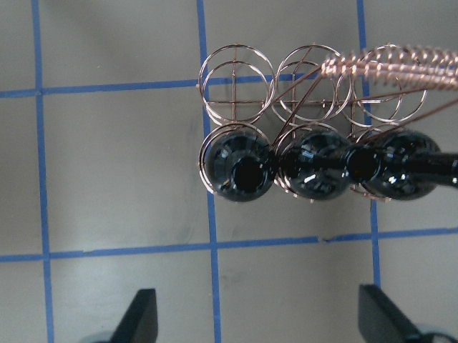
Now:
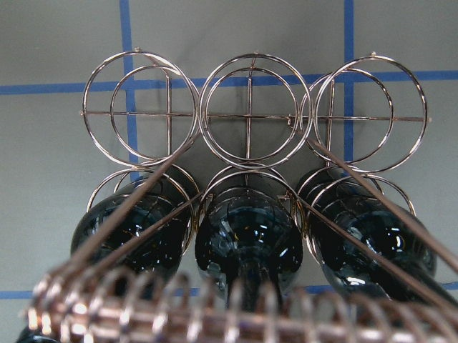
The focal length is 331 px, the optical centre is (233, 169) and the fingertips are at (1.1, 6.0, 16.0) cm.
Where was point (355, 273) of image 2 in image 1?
[395, 171]
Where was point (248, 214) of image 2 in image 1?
[319, 137]
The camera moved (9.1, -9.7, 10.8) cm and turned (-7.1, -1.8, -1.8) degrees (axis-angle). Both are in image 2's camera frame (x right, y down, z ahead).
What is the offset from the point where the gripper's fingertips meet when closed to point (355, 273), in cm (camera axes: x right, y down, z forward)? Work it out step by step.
Match in image 1: (395, 171)
Lens distortion: small
Without the rotation = (395, 171) rotated by (7.1, 1.8, 1.8) degrees = (410, 135)
Disparity in y = 135 − 273 = -138 px
Pixels from centre = 135 − 169 = -34 px
Depth = (focal length × move down − pixels from centre × move ahead) ÷ disparity = (331 × (-9.7) − (-34) × 10.8) ÷ (-138) = (-3210.7 − (-367.2)) ÷ (-138) = -2843.5 ÷ (-138) = 20.6 cm
Right of the camera = (x − centre x) × depth ÷ focal length = (355 − 233) × 20.6 ÷ 331 = 7.6 cm
Down from the camera = (y − centre y) × depth ÷ focal length = (273 − 169) × 20.6 ÷ 331 = 6.5 cm
From the fingertips = (right, down, depth) − fingertips = (7.6, 6.5, 20.6) − (1.1, 6.0, 16.0) = (6.5, 0.5, 4.6) cm
Between the fingers? no
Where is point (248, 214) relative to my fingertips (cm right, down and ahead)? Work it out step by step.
Match in image 1: (319, 137)
Lens distortion: small
Without the rotation = (319, 137) rotated by (7.1, 1.8, 1.8) degrees = (334, 97)
Disparity in y = 97 − 214 = -117 px
Pixels from centre = 97 − 169 = -72 px
Depth = (focal length × move down − pixels from centre × move ahead) ÷ disparity = (331 × (-9.7) − (-72) × 10.8) ÷ (-117) = (-3210.7 − (-777.6)) ÷ (-117) = -2433.1 ÷ (-117) = 20.8 cm
Right of the camera = (x − centre x) × depth ÷ focal length = (248 − 233) × 20.8 ÷ 331 = 0.9 cm
Down from the camera = (y − centre y) × depth ÷ focal length = (214 − 169) × 20.8 ÷ 331 = 2.8 cm
From the fingertips = (right, down, depth) − fingertips = (0.9, 2.8, 20.8) − (1.1, 6.0, 16.0) = (-0.2, -3.2, 4.8) cm
Between the fingers? no
